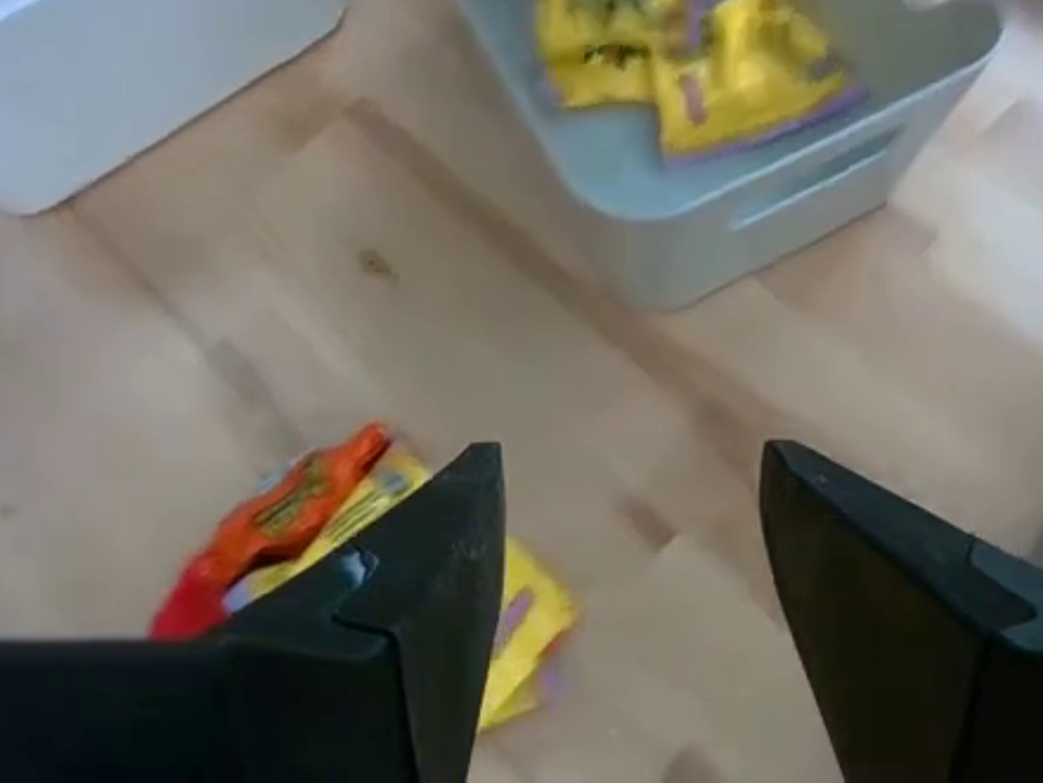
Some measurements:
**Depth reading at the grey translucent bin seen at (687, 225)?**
about 214mm

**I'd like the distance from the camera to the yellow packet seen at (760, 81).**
about 288mm

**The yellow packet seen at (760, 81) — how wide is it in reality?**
about 52mm

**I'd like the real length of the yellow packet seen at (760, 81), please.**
about 74mm

